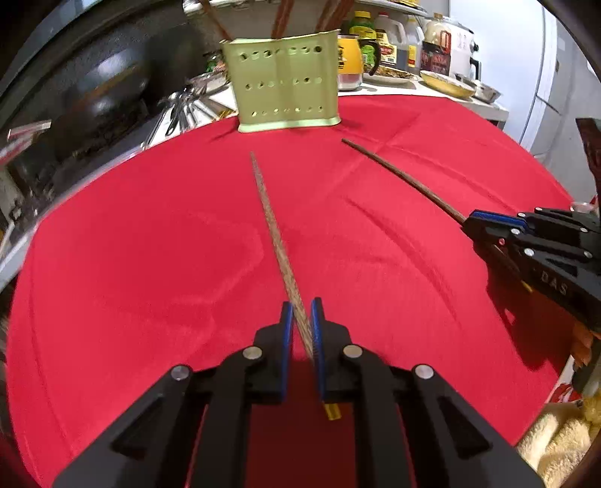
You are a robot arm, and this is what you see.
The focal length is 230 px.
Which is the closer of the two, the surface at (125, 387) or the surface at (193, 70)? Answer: surface at (125, 387)
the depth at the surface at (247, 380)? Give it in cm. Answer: 6.6
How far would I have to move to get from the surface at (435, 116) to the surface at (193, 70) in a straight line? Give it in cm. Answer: 68.1
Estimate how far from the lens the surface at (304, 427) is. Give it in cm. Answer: 9.4
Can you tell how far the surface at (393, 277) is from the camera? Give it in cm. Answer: 14.1
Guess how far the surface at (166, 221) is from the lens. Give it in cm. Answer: 18.6
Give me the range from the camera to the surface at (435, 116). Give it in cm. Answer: 30.5
